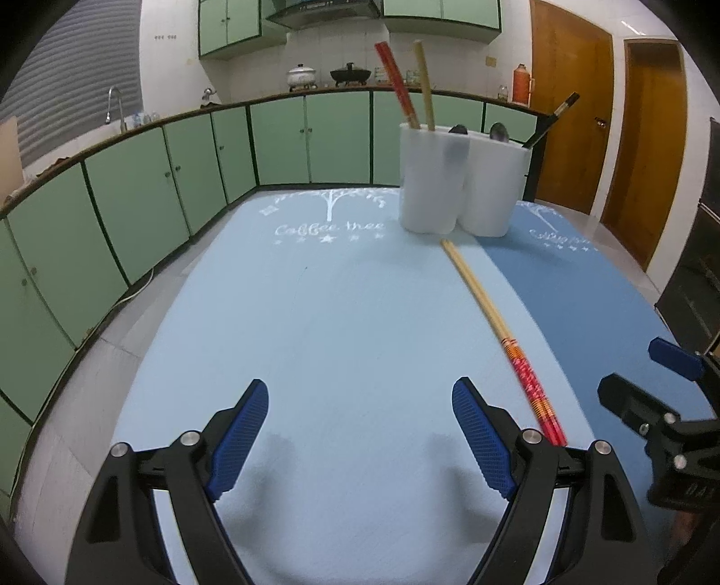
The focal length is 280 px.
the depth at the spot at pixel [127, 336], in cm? 86.3 centimetres
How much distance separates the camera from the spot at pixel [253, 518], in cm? 10.1 centimetres
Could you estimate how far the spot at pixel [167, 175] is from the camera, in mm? 1067 millimetres
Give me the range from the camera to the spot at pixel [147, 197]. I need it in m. 0.988 metres
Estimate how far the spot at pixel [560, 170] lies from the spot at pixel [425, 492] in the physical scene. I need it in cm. 278.5 centimetres
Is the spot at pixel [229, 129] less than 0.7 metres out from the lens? no
